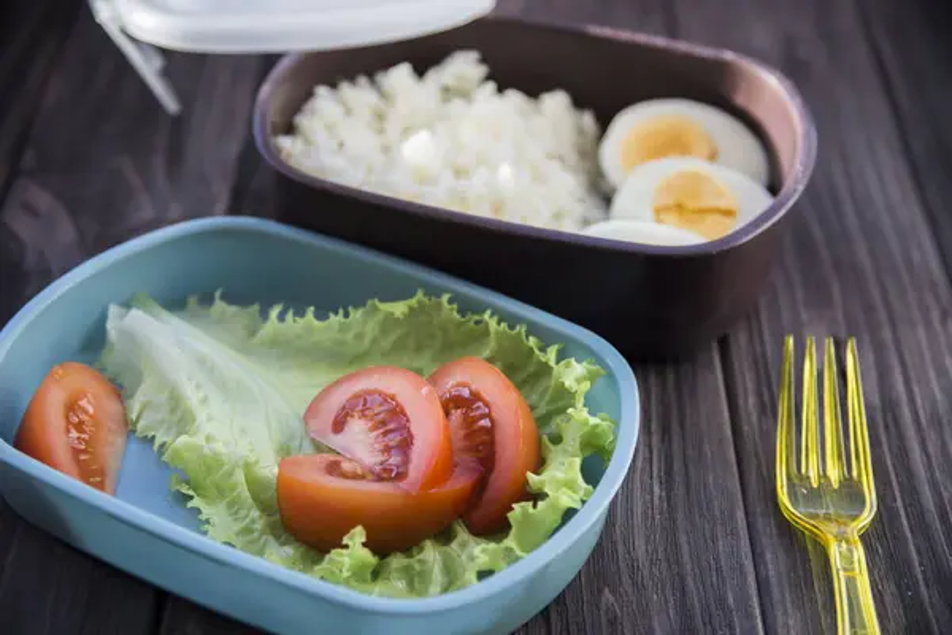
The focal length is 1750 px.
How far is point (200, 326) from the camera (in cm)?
52.5
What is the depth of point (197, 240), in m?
0.531
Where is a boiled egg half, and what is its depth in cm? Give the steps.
Position in the image: (679, 138)
Edges: (603, 135), (762, 143)
Span in pixels = √((762 - 603)² + (143 - 135)²) = 159 px
True span ≈ 5.2 cm
Distance from the camera = focal length · true span / span in pixels = 1750 · 5.2 / 159 = 57.2 cm
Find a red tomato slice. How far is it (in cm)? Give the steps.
Position in the image: (364, 504)
Edges: (278, 497), (462, 510)
Span in pixels = √((462 - 278)² + (510 - 497)²) = 184 px
True span ≈ 4.7 cm
Distance from the camera = focal length · true span / span in pixels = 1750 · 4.7 / 184 = 44.7 cm
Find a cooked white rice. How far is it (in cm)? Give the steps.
Position in the image: (454, 143)
Edges: (295, 118), (597, 169)
Span in pixels = √((597 - 295)² + (169 - 118)²) = 306 px
True span ≈ 9.9 cm
Distance from the camera = focal length · true span / span in pixels = 1750 · 9.9 / 306 = 56.6 cm
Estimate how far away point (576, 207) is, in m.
0.556
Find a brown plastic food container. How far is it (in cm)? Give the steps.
Position in the image: (554, 259)
Edges: (254, 130), (783, 216)
Span in pixels = √((783 - 254)² + (216 - 130)²) = 536 px
True span ≈ 15.9 cm
Distance from the camera = focal length · true span / span in pixels = 1750 · 15.9 / 536 = 51.9 cm
